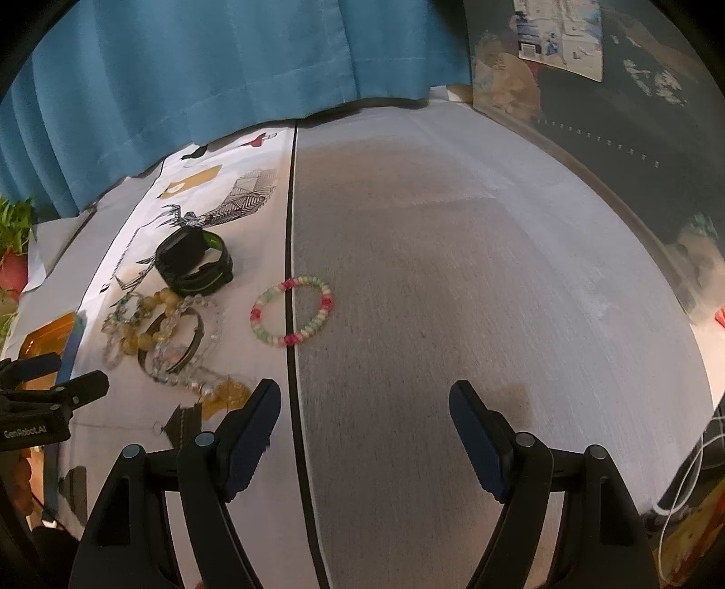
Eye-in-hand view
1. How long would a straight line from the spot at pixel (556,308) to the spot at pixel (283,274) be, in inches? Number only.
7.6
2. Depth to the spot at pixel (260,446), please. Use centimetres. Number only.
8.3
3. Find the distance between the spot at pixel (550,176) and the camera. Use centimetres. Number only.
23.9
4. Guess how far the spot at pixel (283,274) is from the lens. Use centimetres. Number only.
19.8
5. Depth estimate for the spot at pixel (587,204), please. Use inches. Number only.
8.1
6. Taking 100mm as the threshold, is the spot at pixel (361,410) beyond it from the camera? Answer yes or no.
yes
